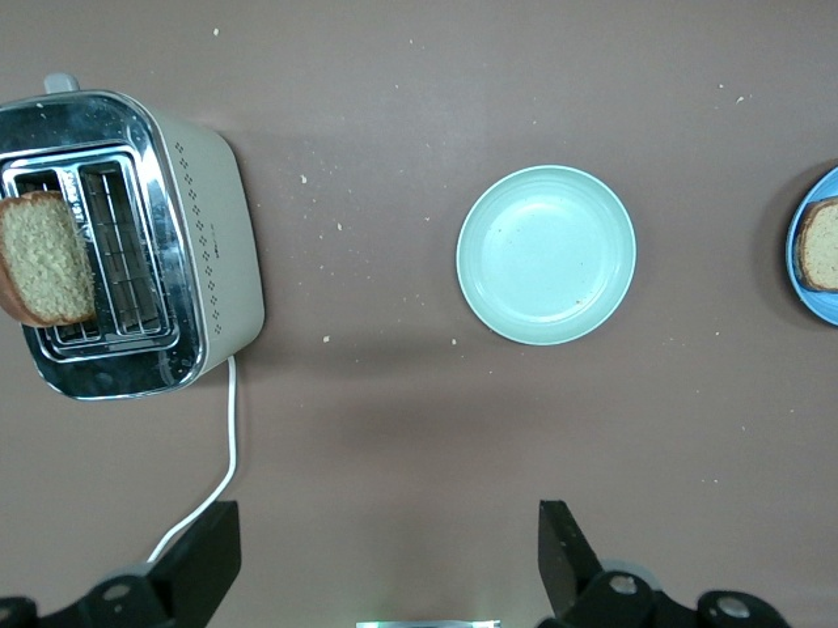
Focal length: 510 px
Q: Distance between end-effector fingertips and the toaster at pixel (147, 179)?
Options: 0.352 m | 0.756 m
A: 0.352 m
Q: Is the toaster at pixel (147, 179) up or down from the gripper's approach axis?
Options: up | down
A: up
